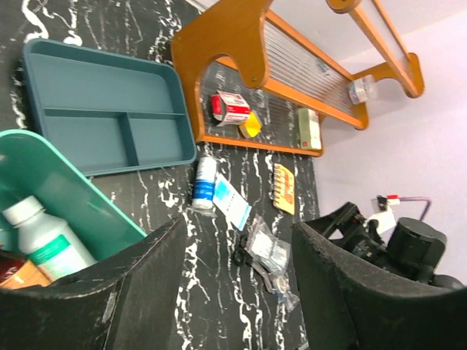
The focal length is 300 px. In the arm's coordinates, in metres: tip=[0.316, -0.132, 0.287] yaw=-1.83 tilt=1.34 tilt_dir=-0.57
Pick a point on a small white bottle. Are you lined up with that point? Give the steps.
Small white bottle: at (48, 242)
Going straight down, the gripper lands at: (49, 252)
Gap right in the picture ≈ -0.002 m
Gap up in the picture ≈ 0.009 m
Picture right, in the arm's axes = (cos(yaw), sin(yaw)) = (cos(-1.83), sin(-1.83)) = (-0.256, -0.967)
Picture up, in the arm's axes = (-sin(yaw), cos(yaw)) = (0.967, -0.256)
Move = gap right × picture right + gap up × picture up = -0.002 × (-0.256, -0.967) + 0.009 × (0.967, -0.256) = (0.009, 0.000) m
New position = tip + move = (0.316, -0.132) + (0.009, 0.000) = (0.325, -0.132) m
Distance to move = √(0.009² + 0.000²) = 0.009 m
Lined up (within 0.02 m)? 0.009 < 0.02, so yes
